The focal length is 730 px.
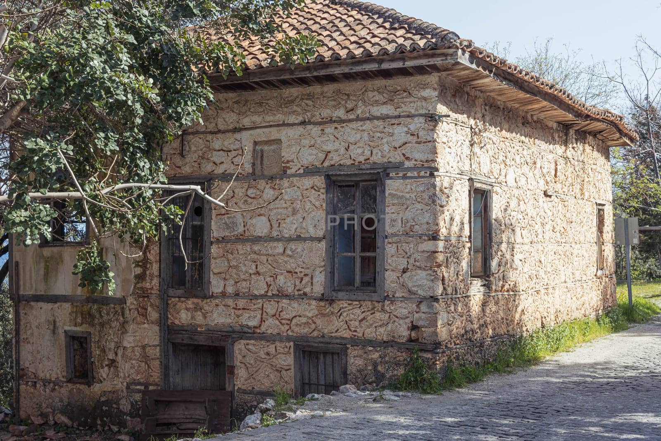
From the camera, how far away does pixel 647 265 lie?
32000 mm

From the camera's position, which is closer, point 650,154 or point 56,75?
point 56,75

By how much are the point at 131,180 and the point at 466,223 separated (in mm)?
4242

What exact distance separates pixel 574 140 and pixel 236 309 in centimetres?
737

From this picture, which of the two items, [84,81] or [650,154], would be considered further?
[650,154]

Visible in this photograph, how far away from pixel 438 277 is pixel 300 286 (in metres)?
1.83

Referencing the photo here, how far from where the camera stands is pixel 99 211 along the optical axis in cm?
829

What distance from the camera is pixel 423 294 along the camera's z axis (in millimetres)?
8883

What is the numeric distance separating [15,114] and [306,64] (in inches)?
134

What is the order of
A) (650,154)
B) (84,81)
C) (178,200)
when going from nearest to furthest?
(84,81), (178,200), (650,154)

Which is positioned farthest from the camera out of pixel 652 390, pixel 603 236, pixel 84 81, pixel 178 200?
pixel 603 236

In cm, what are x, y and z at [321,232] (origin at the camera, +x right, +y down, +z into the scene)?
(-12, 15, 942)

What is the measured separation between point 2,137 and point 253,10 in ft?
18.0

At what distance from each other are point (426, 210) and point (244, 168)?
2617 mm

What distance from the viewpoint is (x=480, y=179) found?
9.94 meters

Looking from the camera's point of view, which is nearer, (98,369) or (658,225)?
(98,369)

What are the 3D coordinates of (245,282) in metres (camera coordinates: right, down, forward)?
(-1.15, 0.84, 9.88)

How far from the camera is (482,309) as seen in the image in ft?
32.8

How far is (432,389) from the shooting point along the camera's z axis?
340 inches

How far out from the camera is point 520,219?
36.7 feet

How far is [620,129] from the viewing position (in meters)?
14.3

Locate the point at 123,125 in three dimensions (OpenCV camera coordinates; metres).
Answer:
(-2.40, -1.10, 8.51)

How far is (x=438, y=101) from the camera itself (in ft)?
29.5
